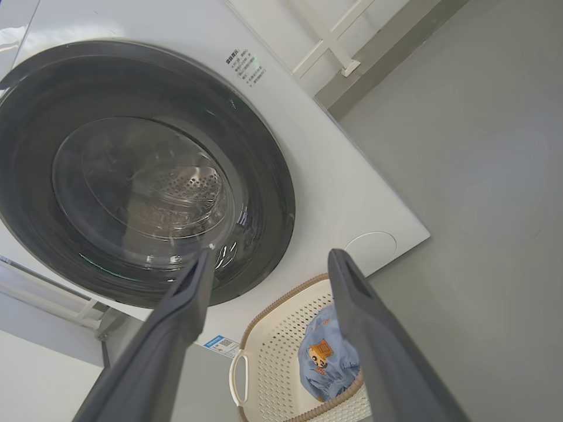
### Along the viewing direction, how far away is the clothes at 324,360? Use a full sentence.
The distance from the camera to the clothes at 324,360 comes out to 0.455 metres.

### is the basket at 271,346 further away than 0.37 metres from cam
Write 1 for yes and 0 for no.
1

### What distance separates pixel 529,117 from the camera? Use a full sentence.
In this image, the depth of pixel 529,117 is roughly 0.591 metres.

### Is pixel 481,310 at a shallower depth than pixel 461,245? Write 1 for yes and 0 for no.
1

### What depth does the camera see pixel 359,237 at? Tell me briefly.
The depth of pixel 359,237 is 0.552 metres.

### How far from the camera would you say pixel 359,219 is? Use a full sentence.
In this image, the depth of pixel 359,219 is roughly 0.528 metres.

